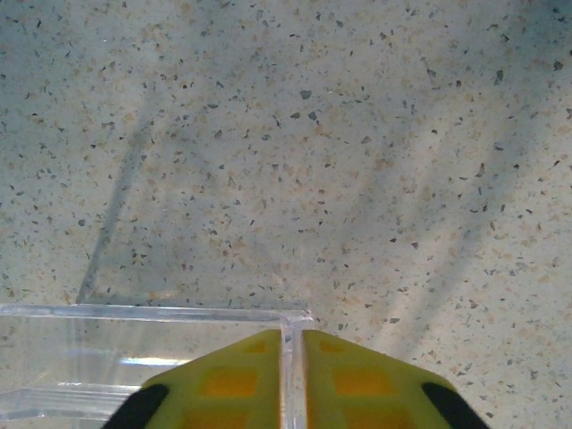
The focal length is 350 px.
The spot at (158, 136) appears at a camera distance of 0.14 m.
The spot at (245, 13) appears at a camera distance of 0.14 m.
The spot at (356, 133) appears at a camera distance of 0.14 m.
